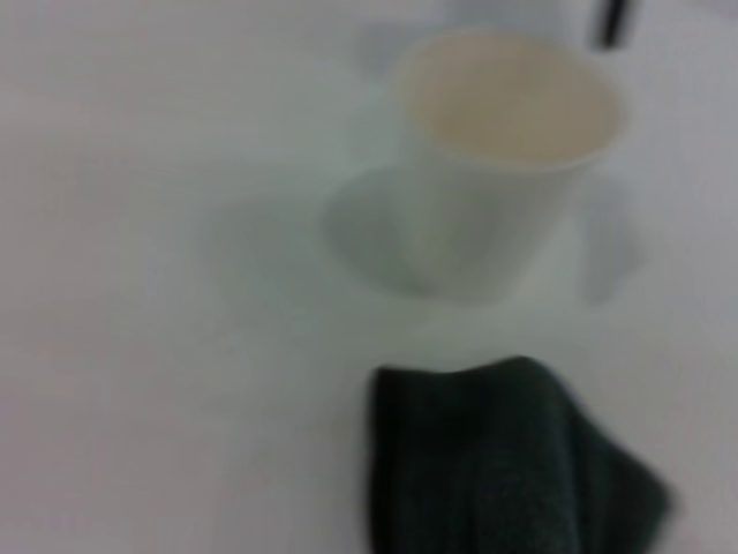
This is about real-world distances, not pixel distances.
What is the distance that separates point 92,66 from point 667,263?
0.903 feet

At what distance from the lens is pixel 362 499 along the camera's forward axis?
223 mm

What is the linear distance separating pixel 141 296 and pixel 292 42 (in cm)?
16.8

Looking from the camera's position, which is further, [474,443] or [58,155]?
[58,155]

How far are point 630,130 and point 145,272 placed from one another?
23.1 centimetres

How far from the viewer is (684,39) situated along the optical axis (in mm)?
386

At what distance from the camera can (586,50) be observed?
37.4 cm

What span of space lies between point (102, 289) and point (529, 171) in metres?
0.16

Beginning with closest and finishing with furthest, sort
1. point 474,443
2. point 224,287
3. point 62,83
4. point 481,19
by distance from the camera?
point 474,443
point 224,287
point 62,83
point 481,19

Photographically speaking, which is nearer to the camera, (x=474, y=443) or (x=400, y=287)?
(x=474, y=443)

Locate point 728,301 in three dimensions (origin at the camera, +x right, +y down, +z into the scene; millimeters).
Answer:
(145, 9, 280)

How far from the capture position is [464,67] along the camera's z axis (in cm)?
24.6

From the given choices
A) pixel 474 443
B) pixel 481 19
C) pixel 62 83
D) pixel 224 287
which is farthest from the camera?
pixel 481 19

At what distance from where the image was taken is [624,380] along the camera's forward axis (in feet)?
0.84

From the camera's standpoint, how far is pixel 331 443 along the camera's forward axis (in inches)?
9.18

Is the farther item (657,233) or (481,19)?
(481,19)

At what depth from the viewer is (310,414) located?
0.783ft

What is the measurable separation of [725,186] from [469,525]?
0.677 ft

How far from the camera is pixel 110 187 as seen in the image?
0.965ft

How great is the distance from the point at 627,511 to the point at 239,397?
0.13 m

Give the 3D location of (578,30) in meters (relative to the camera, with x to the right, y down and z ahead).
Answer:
(0.118, -0.135, 0.385)

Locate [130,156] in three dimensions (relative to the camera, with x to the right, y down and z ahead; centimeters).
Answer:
(-10.0, -5.3, 30.5)

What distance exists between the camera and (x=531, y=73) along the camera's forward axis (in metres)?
0.25
